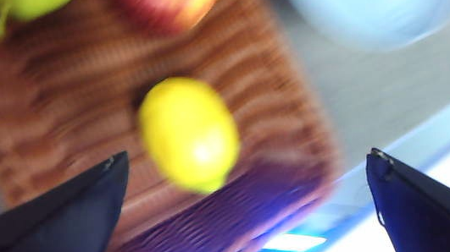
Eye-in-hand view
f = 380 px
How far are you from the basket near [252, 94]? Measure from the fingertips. My estimate: 17.6 centimeters.
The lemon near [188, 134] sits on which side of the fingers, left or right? The lemon near [188, 134]? left.
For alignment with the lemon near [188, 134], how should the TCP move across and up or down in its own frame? The in-plane displacement from the gripper axis to the lemon near [188, 134] amounts to 3.7 centimeters to the left and 3.7 centimeters down.
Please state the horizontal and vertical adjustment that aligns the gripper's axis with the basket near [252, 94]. Move the gripper 0.2 centimeters to the right and 4.3 centimeters down.
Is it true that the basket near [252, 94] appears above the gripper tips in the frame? Yes.
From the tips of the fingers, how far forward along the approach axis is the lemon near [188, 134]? 9.1 centimeters more.
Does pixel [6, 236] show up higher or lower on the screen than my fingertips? Pixel [6, 236] is lower in the picture.
